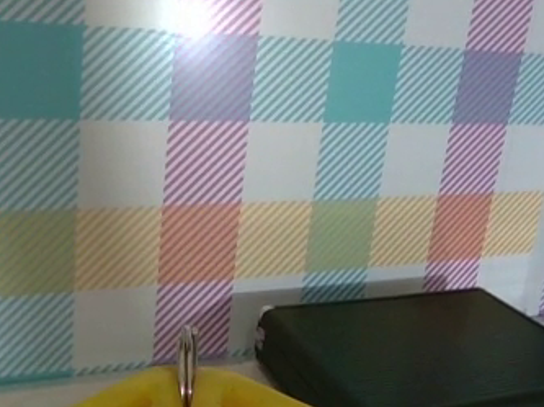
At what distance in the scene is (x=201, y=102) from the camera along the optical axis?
630mm

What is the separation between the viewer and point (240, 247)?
70.3 cm

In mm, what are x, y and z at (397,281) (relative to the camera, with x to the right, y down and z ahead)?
(151, 95, 824)

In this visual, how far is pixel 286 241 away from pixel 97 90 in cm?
27.4

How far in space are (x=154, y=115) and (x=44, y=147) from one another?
0.358 ft

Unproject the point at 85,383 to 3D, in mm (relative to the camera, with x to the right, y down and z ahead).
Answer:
(-186, 179, 630)

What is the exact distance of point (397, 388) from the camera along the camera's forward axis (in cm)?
57.1

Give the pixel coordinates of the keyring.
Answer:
(188, 362)

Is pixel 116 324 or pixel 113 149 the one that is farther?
pixel 116 324

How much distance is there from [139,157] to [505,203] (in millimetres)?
494

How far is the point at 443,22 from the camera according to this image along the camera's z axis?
73.3 centimetres

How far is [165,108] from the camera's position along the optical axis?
614 mm

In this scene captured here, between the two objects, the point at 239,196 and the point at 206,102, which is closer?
the point at 206,102

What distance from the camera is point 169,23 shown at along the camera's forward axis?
0.590 m

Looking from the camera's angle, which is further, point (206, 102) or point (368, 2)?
point (368, 2)

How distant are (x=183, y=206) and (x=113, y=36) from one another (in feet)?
0.614

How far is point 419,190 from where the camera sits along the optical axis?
79.3 cm

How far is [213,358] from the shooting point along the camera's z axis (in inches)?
28.82
